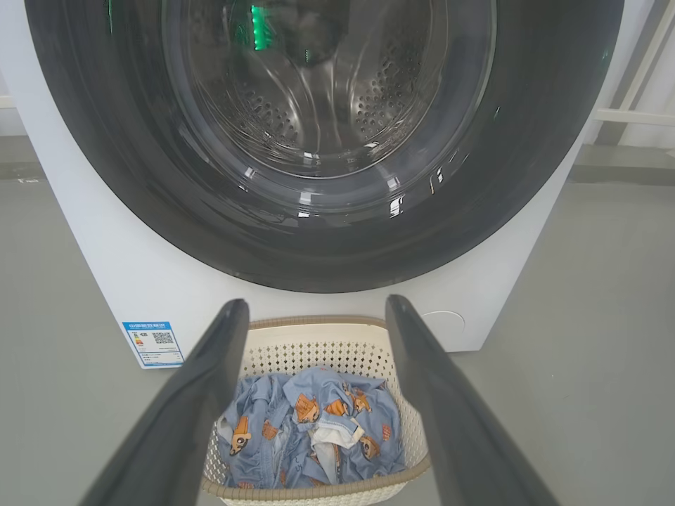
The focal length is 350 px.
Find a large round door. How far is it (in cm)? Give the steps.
Location: (124, 176)
Edge pixels: (79, 146), (569, 146)
Span in the image = 569 − 79 = 490 px
True span ≈ 44.5 cm
Depth = focal length × true span ÷ span in the image = 350 × 44.5 ÷ 490 = 31.8 cm
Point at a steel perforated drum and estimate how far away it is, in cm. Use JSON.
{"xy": [313, 105], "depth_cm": 37.9}
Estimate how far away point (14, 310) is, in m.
0.651
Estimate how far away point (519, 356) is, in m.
0.619
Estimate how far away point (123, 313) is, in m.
0.475
